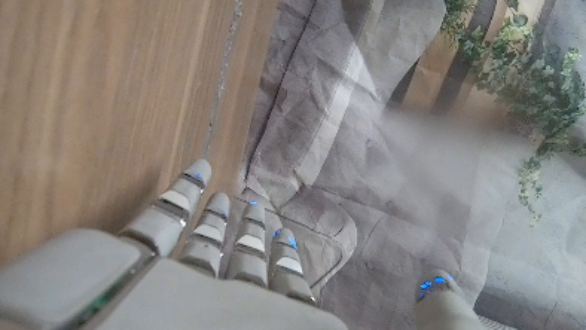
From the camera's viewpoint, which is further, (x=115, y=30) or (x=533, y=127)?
(x=533, y=127)

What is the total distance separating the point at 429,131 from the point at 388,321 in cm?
30.6

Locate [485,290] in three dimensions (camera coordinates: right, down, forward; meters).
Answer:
(0.315, 0.193, 0.546)

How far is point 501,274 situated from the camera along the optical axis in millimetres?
553

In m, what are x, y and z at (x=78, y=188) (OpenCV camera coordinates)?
(-0.081, 0.008, 0.122)

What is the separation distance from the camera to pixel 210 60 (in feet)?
0.840

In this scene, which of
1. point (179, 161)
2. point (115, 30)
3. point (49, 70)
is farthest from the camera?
point (179, 161)

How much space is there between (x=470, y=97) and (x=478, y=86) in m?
0.017

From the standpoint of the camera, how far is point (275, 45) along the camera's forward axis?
0.562 m

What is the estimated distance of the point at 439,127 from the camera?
0.584 meters

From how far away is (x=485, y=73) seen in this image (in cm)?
55.7

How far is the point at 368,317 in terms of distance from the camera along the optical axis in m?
0.552

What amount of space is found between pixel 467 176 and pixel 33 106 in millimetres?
610

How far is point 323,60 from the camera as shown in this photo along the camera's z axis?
22.44 inches

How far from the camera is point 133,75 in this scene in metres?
0.147

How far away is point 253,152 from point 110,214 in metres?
0.407

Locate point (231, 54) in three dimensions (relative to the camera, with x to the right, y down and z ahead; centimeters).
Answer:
(-5.8, -9.4, 31.9)

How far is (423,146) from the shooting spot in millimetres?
577

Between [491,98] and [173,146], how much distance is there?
53.5 centimetres

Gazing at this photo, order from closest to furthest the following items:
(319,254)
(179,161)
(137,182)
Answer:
(137,182), (179,161), (319,254)

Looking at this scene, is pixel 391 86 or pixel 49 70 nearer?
pixel 49 70

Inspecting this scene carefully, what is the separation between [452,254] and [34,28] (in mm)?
594

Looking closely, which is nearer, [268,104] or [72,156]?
[72,156]
